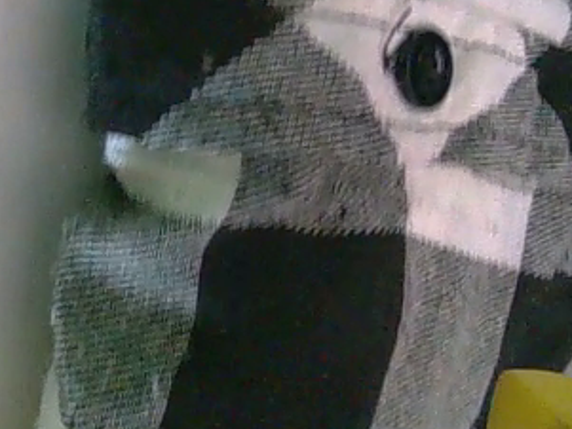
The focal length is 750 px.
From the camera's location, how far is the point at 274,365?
10.8cm

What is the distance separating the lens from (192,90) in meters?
0.095

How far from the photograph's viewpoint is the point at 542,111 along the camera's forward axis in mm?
136

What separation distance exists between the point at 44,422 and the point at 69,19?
0.205 ft

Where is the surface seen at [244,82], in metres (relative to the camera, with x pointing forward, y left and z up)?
(0.095, 0.005, 0.017)

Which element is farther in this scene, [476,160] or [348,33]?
[476,160]

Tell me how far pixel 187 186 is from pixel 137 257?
0.041 feet

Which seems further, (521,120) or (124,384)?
(521,120)

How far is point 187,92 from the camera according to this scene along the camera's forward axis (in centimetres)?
9.5

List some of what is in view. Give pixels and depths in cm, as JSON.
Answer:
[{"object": "checked shirt", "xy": [343, 154], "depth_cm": 10.4}]

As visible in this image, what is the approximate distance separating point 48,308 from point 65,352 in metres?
0.021

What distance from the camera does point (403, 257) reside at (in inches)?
4.75

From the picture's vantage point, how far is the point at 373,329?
11.9 centimetres

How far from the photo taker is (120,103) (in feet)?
0.325

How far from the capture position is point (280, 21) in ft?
0.315

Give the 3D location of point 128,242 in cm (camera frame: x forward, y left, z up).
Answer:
(10.3, 2.2, -0.4)

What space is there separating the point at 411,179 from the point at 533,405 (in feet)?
0.131
